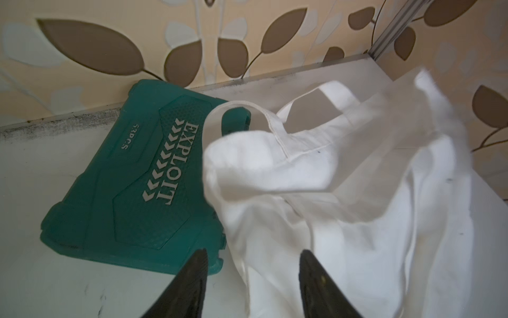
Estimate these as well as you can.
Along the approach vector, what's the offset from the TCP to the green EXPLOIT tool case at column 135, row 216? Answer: Around 8.9 cm
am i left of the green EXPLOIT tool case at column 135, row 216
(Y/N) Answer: N
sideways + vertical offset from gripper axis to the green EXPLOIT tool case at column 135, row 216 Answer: 13.4 cm left and 5.8 cm down
